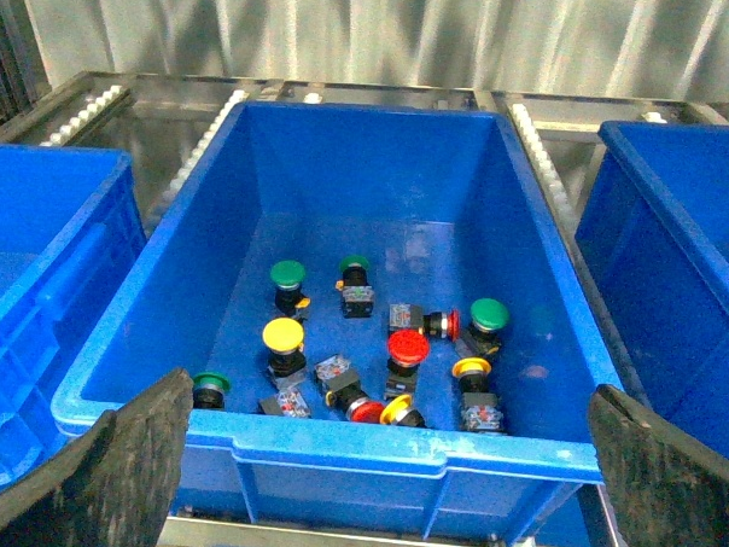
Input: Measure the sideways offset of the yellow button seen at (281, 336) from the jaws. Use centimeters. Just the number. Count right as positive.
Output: -6.6
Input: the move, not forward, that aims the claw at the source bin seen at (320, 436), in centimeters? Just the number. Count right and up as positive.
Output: (-2.1, -14.5)
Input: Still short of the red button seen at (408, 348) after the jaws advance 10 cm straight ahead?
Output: yes
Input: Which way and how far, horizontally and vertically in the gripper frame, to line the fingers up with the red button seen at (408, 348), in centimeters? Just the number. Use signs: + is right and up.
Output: (5.5, -21.4)
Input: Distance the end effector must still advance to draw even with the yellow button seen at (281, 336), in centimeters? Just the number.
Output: 29.9
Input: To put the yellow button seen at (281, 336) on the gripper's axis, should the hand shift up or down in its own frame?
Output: down
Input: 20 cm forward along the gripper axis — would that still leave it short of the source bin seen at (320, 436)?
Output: no
